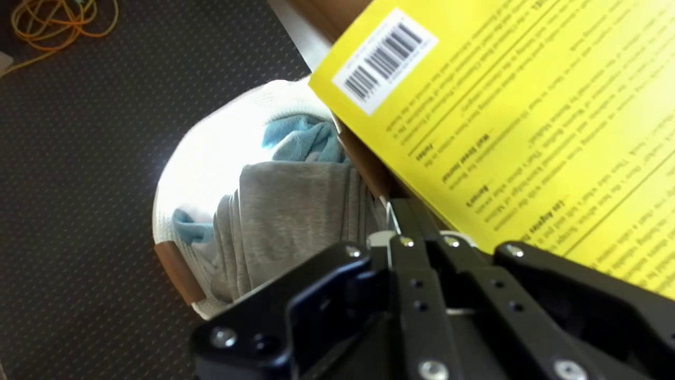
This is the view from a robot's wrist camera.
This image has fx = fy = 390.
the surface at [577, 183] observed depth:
6 inches
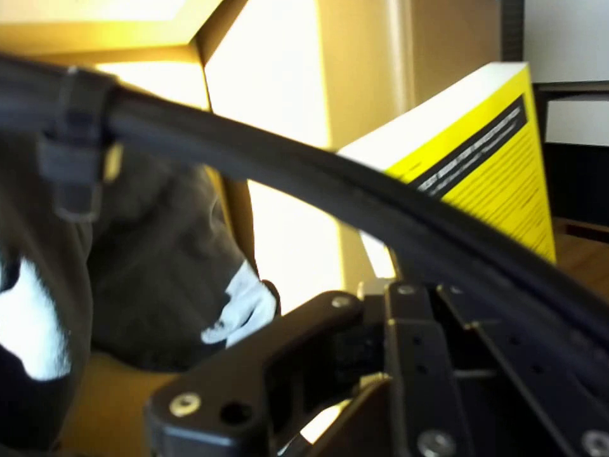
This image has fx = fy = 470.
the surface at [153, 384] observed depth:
18 inches
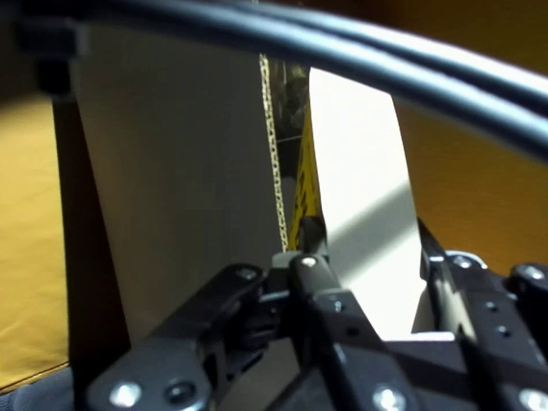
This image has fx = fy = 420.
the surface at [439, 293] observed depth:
5 inches
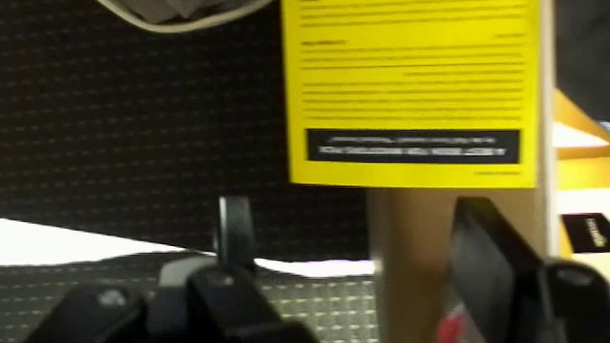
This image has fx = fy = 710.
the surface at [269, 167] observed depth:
45 inches
